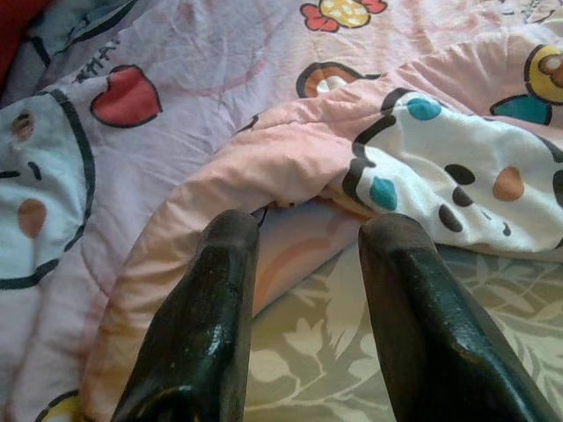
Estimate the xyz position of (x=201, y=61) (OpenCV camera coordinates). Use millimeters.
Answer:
(-84, -158, 380)

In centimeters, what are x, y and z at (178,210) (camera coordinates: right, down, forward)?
(-6.6, 0.1, 22.9)

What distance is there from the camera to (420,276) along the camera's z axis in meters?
0.07

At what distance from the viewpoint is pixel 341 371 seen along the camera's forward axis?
0.919 ft

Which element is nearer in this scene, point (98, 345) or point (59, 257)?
point (98, 345)

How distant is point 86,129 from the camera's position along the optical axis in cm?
33.6

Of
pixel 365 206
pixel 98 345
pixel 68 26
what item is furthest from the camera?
pixel 68 26

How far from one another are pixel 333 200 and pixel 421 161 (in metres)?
0.08

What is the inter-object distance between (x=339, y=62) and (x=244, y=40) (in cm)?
11.2

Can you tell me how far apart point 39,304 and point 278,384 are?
197 mm

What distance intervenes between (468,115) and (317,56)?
0.20 meters

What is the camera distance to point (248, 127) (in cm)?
30.0

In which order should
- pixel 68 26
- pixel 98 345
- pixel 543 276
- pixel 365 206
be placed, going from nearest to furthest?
1. pixel 98 345
2. pixel 365 206
3. pixel 543 276
4. pixel 68 26

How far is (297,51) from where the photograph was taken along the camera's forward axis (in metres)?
0.42

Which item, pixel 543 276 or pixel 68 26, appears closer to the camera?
pixel 543 276

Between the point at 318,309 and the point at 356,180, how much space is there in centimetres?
11.8

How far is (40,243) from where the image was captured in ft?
0.99

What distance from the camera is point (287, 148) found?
0.25 m

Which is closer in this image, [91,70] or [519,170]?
[519,170]

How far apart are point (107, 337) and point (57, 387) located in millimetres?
62

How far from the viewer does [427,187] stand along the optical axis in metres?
0.28

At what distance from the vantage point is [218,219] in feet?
0.32

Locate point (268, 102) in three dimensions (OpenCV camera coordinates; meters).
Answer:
(-0.012, -0.115, 0.383)
